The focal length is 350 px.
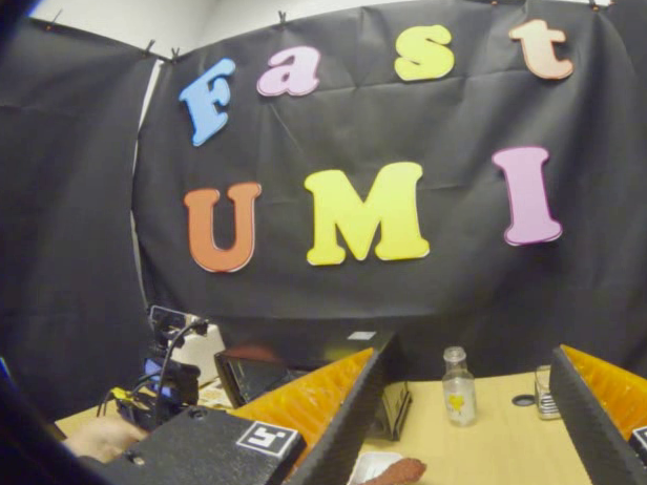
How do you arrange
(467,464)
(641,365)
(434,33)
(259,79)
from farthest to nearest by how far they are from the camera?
1. (259,79)
2. (434,33)
3. (641,365)
4. (467,464)

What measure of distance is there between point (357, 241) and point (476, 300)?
1.278 ft

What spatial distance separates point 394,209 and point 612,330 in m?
0.775

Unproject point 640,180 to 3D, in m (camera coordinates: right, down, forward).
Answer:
(0.884, -0.204, 0.637)

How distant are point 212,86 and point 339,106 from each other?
0.599 m

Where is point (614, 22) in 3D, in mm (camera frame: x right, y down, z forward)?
(972, -979, 645)

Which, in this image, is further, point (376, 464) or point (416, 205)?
point (416, 205)

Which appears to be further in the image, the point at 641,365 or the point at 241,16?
the point at 241,16

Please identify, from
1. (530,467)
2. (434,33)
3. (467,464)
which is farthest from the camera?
(434,33)

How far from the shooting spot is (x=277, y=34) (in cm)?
113.5

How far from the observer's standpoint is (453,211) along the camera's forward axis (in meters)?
0.887

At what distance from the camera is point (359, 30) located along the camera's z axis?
103.5cm

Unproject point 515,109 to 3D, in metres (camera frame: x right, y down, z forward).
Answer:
(0.541, -0.460, 0.819)

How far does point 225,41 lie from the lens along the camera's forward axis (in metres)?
1.229

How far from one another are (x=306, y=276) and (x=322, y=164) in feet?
1.281

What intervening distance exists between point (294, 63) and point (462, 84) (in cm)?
61.8

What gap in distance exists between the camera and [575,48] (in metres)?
0.730

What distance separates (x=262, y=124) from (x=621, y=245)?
1.232 m

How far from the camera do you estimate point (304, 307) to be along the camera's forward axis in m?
1.045

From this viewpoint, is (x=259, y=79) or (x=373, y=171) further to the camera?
(x=259, y=79)

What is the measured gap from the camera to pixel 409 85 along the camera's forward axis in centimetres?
95.8

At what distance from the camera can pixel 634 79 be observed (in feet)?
2.061

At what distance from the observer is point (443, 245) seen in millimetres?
894
